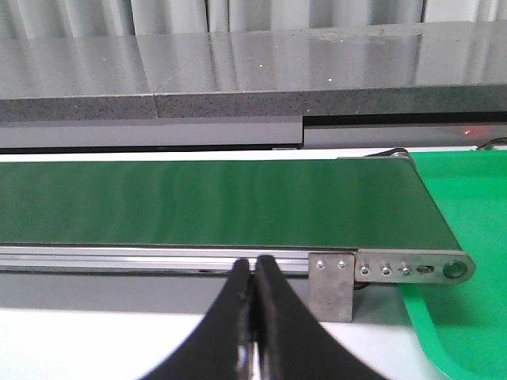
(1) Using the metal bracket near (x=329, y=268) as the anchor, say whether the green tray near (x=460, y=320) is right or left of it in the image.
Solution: Right.
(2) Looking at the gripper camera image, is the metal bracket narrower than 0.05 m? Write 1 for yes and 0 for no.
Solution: 1
